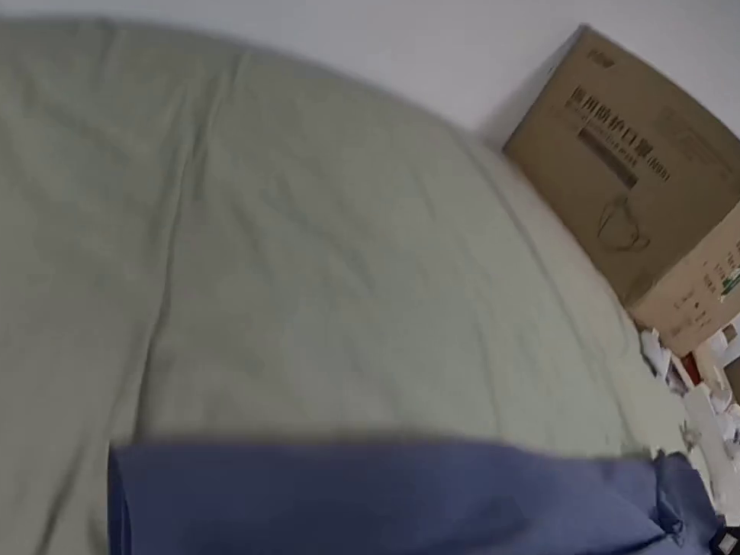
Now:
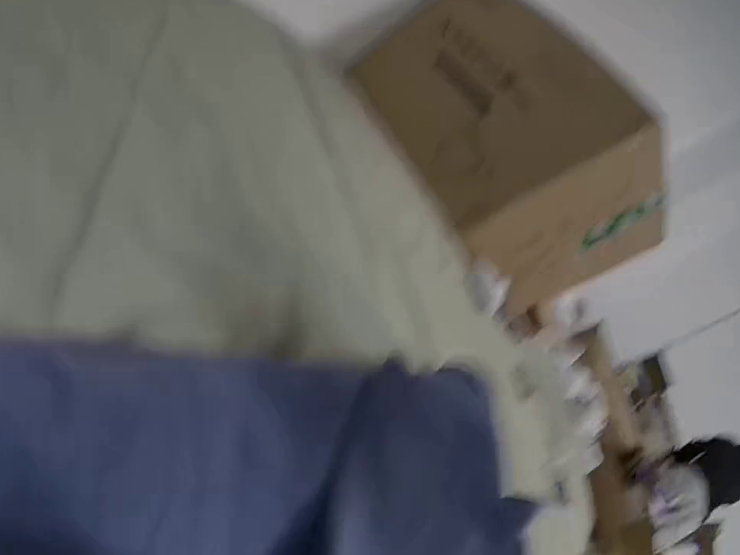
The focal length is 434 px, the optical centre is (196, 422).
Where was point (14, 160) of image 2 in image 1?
[443, 359]
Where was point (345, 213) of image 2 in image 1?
[568, 335]
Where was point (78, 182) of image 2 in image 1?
[471, 369]
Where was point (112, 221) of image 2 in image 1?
[492, 394]
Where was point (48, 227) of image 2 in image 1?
[475, 405]
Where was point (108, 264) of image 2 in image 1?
[501, 423]
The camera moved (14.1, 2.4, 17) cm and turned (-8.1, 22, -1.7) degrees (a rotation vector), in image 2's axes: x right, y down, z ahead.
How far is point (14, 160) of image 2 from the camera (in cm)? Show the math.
Same point in image 1: (443, 359)
Lens distortion: too large to triangulate
Estimated depth ≈ 15.1 cm
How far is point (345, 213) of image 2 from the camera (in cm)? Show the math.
Same point in image 1: (568, 335)
Lens distortion: too large to triangulate
Estimated depth ≈ 33.2 cm
